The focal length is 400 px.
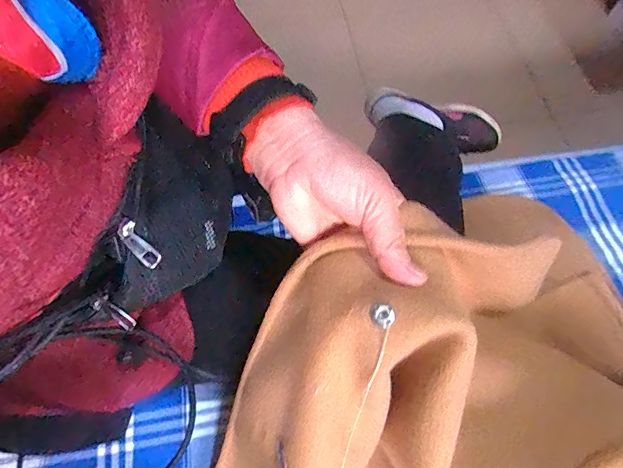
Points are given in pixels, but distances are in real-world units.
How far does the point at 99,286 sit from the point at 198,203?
3.99 inches

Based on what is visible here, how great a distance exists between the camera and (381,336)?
217 millimetres

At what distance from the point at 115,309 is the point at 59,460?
0.777 ft

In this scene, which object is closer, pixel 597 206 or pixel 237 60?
pixel 237 60

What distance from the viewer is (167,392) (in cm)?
43.6

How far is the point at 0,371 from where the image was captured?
0.268 m

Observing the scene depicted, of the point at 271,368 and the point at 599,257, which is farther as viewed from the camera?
the point at 599,257

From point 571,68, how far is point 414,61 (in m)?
0.430

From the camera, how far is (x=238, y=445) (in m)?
0.323

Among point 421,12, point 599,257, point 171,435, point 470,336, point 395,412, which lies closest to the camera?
point 470,336

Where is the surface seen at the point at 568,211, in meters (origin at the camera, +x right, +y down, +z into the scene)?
(0.344, -0.030, 0.529)

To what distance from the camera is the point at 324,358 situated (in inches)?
9.09

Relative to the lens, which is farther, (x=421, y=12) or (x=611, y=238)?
(x=421, y=12)

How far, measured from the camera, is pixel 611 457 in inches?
9.34

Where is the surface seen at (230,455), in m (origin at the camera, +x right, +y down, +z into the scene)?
(-0.070, 0.189, 0.339)

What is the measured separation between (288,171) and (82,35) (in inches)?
4.79

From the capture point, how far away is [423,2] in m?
0.906

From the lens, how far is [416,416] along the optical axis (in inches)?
9.39

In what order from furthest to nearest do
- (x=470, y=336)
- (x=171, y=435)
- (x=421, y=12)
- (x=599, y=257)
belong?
(x=421, y=12), (x=599, y=257), (x=171, y=435), (x=470, y=336)

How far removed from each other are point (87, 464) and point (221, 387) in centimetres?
15.1

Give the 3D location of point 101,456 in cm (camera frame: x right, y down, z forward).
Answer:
(-21.8, 23.1, 41.2)

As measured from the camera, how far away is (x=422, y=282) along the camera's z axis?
229 millimetres

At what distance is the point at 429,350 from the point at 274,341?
0.348 feet
